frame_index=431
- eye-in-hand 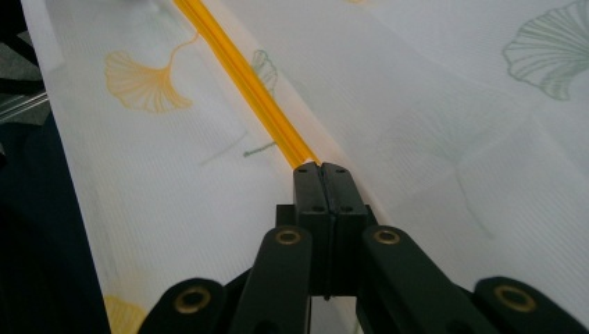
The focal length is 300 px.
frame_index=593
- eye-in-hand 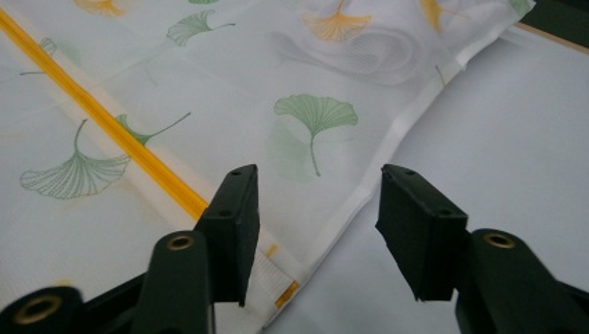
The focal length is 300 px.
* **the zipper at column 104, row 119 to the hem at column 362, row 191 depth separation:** 3.0 cm
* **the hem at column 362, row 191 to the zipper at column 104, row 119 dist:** 17.8 cm
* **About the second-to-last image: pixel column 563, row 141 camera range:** 11.3 cm
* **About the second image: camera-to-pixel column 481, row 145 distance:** 22.8 cm
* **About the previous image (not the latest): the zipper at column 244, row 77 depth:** 15.5 cm
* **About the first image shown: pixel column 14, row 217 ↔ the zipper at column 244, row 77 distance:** 19.5 cm
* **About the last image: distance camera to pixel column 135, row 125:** 20.4 cm
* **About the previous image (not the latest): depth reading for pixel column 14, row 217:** 20.8 cm
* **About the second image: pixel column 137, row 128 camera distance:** 20.3 cm
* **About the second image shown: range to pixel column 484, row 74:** 28.8 cm
